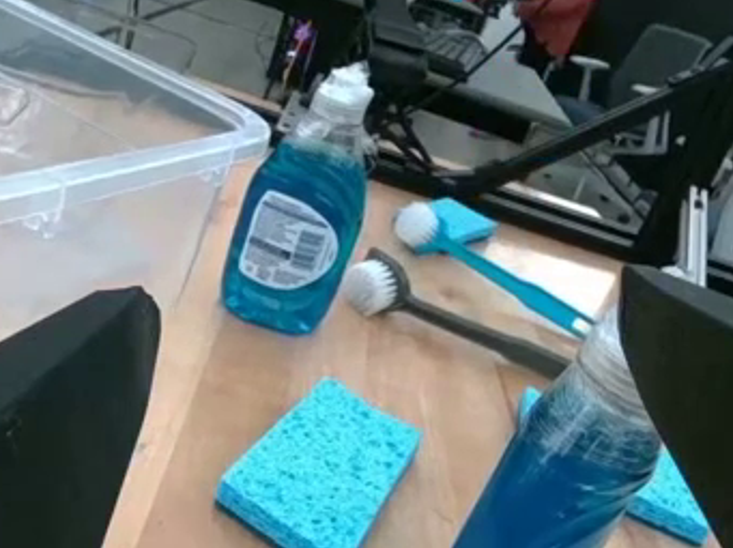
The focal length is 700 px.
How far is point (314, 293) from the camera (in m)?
0.43
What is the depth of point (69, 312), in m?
0.09
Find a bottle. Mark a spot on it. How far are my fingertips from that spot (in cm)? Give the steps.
Where the fingertips would meet: at (381, 295), depth ≈ 11.0 cm
Bottle: at (299, 222), depth ≈ 40.8 cm
Ahead = object depth - fingertip depth = 40.8 - 11.0 = 29.8 cm
Right of the fingertips ≈ -2.0 cm
Down from the fingertips ≈ 1.0 cm
Distance = √(ahead² + right² + down²) = √(29.8² + (-2.0)² + 1.0²) = 29.9 cm
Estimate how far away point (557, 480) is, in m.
0.21
